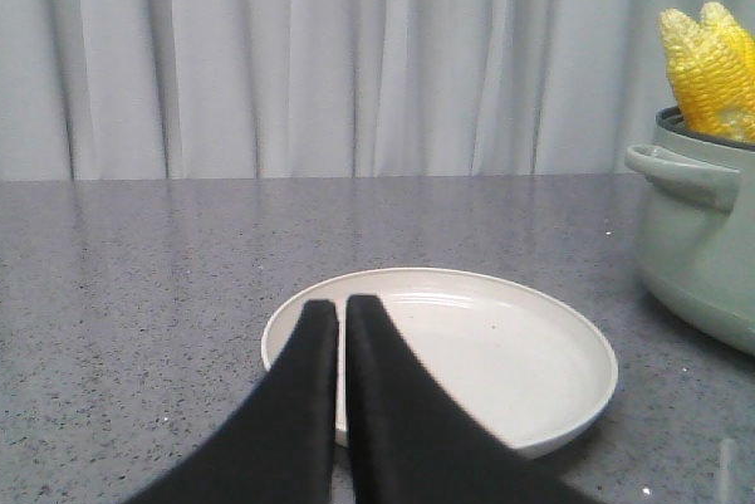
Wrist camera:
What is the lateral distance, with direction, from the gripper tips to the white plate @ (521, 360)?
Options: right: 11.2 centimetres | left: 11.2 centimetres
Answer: right: 11.2 centimetres
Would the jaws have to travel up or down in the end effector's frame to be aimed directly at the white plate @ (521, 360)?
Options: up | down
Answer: down
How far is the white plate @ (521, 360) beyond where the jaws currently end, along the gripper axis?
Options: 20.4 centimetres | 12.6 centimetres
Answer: 20.4 centimetres
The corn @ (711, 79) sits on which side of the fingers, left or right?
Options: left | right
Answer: right
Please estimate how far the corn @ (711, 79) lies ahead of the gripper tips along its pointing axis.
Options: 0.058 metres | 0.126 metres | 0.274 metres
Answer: 0.274 metres
